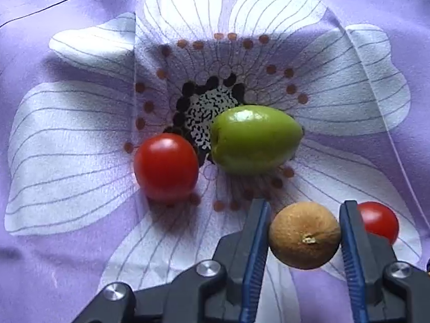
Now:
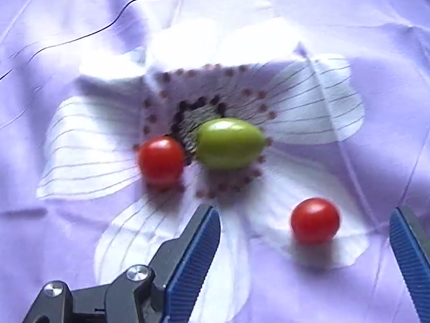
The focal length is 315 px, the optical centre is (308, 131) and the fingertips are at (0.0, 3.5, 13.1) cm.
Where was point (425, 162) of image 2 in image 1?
out of view
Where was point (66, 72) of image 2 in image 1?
[32, 50]
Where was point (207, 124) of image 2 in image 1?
[226, 112]
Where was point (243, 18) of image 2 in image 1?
out of view
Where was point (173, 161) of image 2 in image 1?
[185, 165]
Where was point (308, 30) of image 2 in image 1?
out of view
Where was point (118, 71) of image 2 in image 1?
[100, 44]
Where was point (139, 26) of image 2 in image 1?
out of view
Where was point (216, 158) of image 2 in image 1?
[241, 158]
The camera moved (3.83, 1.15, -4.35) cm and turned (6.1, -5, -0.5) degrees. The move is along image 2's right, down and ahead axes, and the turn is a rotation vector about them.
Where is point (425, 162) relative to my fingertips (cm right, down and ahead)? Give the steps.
In image 1: out of view, so can't triangulate
Estimated depth ≈ 20.0 cm
Right of the camera ≈ 7.8 cm
Down from the camera ≈ 2.1 cm
Offset = (right, down, depth) − fingertips = (7.8, 2.1, 20.0) − (0.0, 3.5, 13.1) = (7.8, -1.4, 6.9) cm
Between the fingers? no
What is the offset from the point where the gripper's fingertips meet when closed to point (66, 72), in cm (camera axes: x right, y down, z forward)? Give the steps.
In image 1: (32, 50)
Lens distortion: too large to triangulate
Estimated depth ≈ 18.8 cm
Right of the camera ≈ -18.9 cm
Down from the camera ≈ -4.5 cm
Offset = (right, down, depth) − fingertips = (-18.9, -4.5, 18.8) − (0.0, 3.5, 13.1) = (-18.9, -8.0, 5.7) cm
Between the fingers? no
